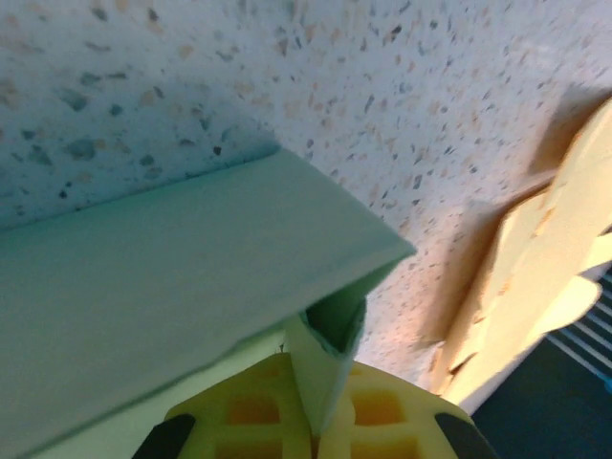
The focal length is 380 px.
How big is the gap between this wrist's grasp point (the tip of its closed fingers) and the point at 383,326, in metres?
0.068

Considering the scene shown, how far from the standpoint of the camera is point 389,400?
0.227 feet

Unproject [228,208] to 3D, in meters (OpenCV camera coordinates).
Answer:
(-0.013, -0.004, 0.061)

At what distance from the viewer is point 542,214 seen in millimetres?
183

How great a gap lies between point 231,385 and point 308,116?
54mm

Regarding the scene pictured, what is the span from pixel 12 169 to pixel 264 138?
3.8 cm

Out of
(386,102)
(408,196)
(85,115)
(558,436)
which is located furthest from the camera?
(558,436)

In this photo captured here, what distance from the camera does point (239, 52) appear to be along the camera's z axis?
0.190ft

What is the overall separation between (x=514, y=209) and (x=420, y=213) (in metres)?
0.063

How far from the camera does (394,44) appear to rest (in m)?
0.074

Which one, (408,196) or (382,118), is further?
(408,196)

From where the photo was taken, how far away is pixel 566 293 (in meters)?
0.343

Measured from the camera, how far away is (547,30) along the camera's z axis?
101 millimetres

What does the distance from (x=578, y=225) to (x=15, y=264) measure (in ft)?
0.936

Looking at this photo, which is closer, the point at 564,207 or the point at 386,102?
the point at 386,102

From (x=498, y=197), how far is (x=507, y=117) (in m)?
0.040

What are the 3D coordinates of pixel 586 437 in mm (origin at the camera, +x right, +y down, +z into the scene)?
(353, 258, 470)

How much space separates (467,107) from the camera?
0.100 meters

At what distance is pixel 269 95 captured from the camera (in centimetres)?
6.5

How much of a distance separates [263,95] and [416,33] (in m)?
0.036

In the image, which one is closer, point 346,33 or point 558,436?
point 346,33

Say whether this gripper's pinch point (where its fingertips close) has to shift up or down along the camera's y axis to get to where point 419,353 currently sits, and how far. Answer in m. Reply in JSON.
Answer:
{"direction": "down", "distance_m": 0.031}

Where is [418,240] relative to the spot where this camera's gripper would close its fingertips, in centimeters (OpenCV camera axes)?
(3.7, -3.2, 3.5)

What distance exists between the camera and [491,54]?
0.094 m

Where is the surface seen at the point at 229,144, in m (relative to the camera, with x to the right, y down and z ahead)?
(-0.014, -0.016, 0.066)

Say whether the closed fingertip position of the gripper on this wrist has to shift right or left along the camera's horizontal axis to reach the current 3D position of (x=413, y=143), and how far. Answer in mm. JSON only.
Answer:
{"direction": "right", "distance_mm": 26}

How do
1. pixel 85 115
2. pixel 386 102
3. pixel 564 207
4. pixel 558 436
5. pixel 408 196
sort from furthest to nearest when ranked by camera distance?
pixel 558 436
pixel 564 207
pixel 408 196
pixel 386 102
pixel 85 115
